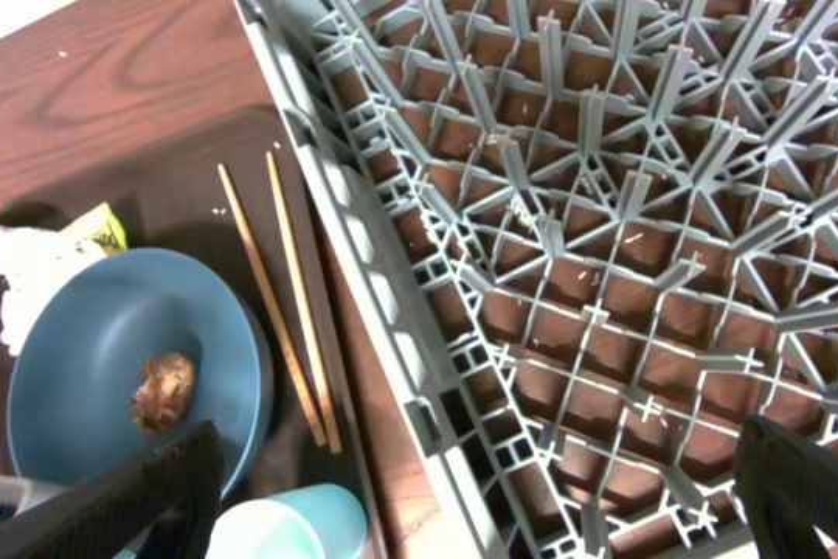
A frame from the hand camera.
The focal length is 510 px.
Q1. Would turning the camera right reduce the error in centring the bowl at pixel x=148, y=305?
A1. no

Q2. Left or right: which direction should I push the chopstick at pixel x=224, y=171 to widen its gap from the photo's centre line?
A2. left

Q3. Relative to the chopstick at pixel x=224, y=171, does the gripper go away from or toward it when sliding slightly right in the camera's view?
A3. away from

